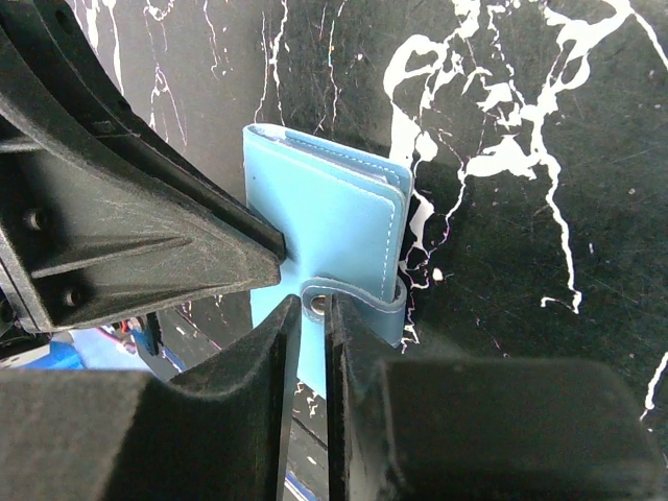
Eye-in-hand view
The distance between the lens and the card holder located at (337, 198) is 13 cm.
